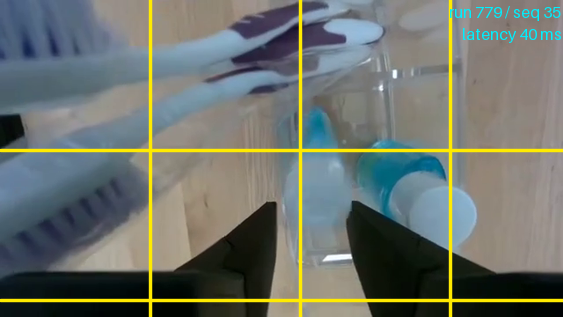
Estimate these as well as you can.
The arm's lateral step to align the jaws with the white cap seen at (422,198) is 0.038 meters to the right.
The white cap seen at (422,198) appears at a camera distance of 0.099 meters.
